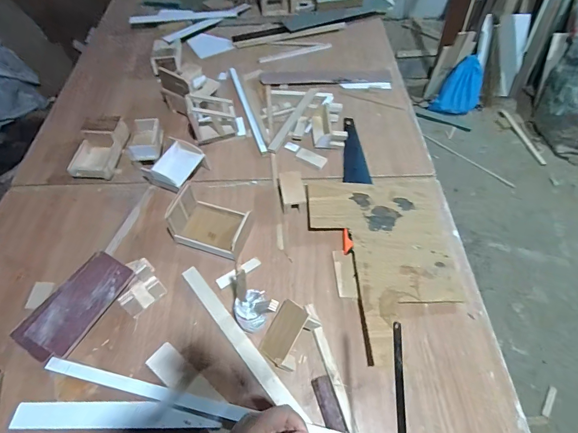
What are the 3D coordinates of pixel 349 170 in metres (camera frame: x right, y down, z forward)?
(0.174, -0.133, 0.973)

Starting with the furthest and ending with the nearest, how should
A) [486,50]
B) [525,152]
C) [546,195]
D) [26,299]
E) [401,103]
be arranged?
[486,50] > [525,152] > [546,195] > [401,103] > [26,299]

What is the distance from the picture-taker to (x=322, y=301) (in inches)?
30.07

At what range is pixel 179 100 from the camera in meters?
1.092

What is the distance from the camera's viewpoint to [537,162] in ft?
6.275

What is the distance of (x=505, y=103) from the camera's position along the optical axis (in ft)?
7.232

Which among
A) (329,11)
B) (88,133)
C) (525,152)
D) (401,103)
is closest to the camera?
(88,133)

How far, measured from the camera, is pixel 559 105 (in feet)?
6.161

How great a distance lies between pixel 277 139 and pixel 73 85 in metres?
0.795

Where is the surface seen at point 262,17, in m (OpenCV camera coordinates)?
(-0.110, -0.828, 1.403)

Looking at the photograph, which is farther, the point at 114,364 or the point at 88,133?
the point at 88,133

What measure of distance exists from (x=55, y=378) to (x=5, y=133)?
188.1cm

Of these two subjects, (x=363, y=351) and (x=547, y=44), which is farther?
(x=547, y=44)

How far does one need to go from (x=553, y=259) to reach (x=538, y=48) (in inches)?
54.15

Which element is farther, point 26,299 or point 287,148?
point 287,148

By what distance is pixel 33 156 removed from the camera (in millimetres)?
981

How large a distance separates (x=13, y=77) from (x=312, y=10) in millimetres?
1831

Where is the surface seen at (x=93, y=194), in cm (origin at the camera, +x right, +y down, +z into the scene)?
(-52.9, -5.9, 91.6)

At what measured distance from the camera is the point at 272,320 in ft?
2.379

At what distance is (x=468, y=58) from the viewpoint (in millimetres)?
1991

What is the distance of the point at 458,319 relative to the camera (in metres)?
0.735

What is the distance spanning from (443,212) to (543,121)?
164.5cm

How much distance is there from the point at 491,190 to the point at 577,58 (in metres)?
0.859
